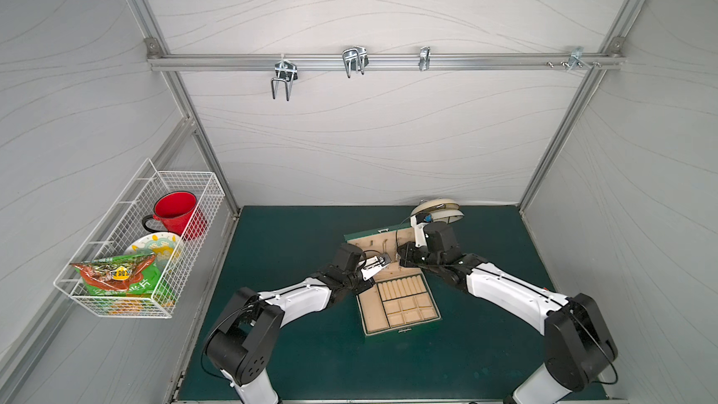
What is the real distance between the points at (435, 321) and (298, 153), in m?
0.723
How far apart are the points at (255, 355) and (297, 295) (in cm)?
14.1
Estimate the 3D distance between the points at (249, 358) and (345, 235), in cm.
47.8
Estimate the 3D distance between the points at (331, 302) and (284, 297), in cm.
16.5
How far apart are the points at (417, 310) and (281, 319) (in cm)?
50.5
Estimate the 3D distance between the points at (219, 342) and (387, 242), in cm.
54.6
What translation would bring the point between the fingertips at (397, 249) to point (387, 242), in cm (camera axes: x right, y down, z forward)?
-2.7, -2.0, 2.7
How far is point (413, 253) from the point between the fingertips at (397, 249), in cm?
10.5
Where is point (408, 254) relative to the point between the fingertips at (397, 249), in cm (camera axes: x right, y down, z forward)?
1.6, 0.7, -10.8
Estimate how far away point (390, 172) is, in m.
1.150
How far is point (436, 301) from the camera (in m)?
0.907
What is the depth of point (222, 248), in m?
1.169
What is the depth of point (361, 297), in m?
0.927
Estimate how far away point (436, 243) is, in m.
0.695
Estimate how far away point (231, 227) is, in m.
1.229
